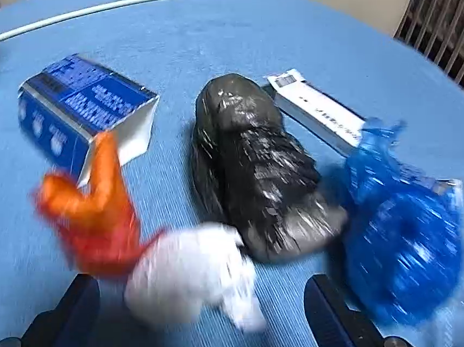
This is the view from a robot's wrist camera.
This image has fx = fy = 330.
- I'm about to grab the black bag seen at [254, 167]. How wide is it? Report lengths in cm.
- I'd put it at 6.9 cm.
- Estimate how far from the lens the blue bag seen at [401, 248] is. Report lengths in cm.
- The depth is 12.8 cm.
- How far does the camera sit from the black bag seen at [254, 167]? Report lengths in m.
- The black bag seen at [254, 167] sits about 0.173 m away.
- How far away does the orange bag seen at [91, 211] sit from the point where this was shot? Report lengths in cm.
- It's roughly 11.6 cm from the lens.
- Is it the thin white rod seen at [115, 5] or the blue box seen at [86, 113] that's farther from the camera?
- Probably the thin white rod.
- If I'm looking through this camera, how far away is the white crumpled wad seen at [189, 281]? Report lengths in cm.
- The depth is 12.8 cm.
